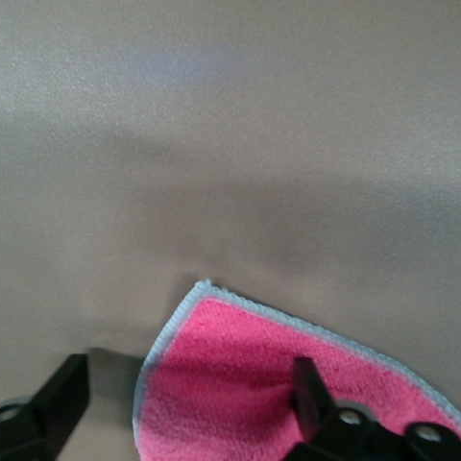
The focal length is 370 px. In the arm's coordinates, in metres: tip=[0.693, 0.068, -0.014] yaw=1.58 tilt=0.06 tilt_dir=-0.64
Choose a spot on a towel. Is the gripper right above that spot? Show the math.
Towel: pixel (214, 383)
Where the gripper would land: (194, 367)
Gap right in the picture ≈ 0.009 m
Gap up in the picture ≈ 0.002 m
Picture right, in the arm's axes = (cos(yaw), sin(yaw)) = (cos(1.58), sin(1.58)) = (-0.009, 1.000)
Picture up, in the arm's axes = (-sin(yaw), cos(yaw)) = (-1.000, -0.009)
Move = gap right × picture right + gap up × picture up = 0.009 × (-0.009, 1.000) + 0.002 × (-1.000, -0.009) = (-0.002, 0.009) m
New position = tip + move = (0.693, 0.068) + (-0.002, 0.009) = (0.691, 0.077) m
Distance to move = √((-0.002)² + 0.009²) = 0.009 m
Lined up (within 0.02 m)? 0.009 < 0.02, so yes
